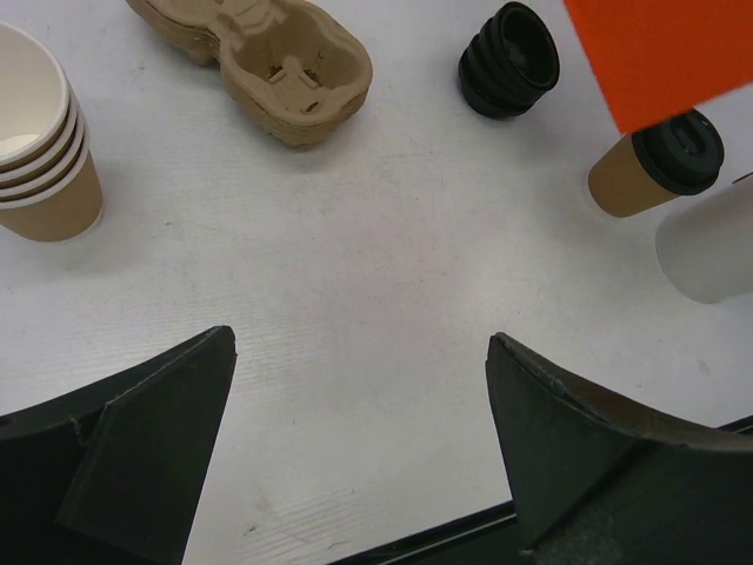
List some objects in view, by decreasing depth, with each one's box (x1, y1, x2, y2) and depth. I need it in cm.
1. white cylindrical container: [657, 177, 753, 304]; 44.0 cm
2. brown cardboard cup carrier: [127, 0, 373, 146]; 40.1 cm
3. black plastic cup lid: [632, 109, 725, 195]; 38.8 cm
4. brown coffee cup: [588, 109, 725, 218]; 38.7 cm
5. orange flat object: [565, 0, 753, 133]; 30.5 cm
6. white paper cup: [0, 115, 104, 241]; 29.1 cm
7. white paper cup: [0, 22, 69, 172]; 26.2 cm
8. white paper cup: [0, 113, 85, 202]; 24.7 cm
9. white paper cup: [0, 92, 80, 200]; 24.0 cm

